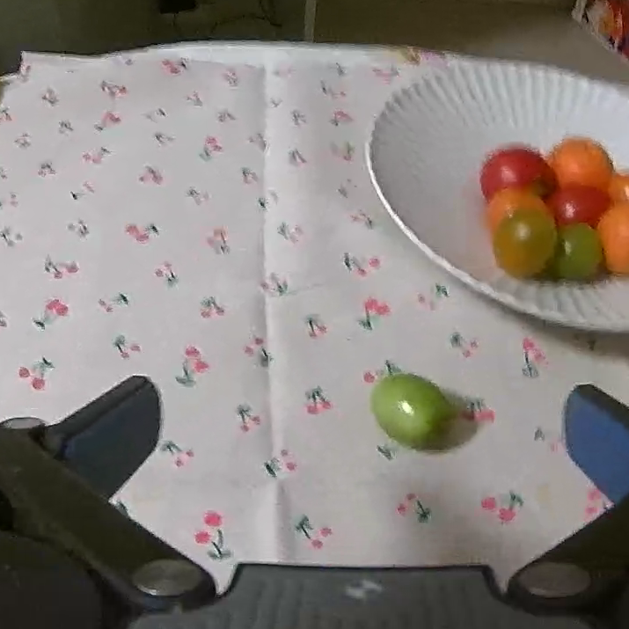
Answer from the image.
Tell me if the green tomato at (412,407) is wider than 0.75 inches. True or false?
true
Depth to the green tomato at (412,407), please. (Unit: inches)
9.5
